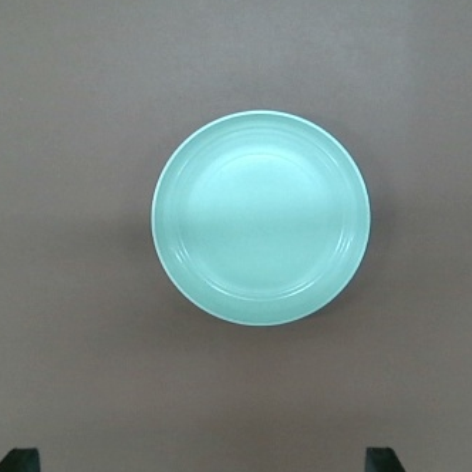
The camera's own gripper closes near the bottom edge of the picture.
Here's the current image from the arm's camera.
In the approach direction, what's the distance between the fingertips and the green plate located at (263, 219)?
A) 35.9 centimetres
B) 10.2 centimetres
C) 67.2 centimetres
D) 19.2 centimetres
A
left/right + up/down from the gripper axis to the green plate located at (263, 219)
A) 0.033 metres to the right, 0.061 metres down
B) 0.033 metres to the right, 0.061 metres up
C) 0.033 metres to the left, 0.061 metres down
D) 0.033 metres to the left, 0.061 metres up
B
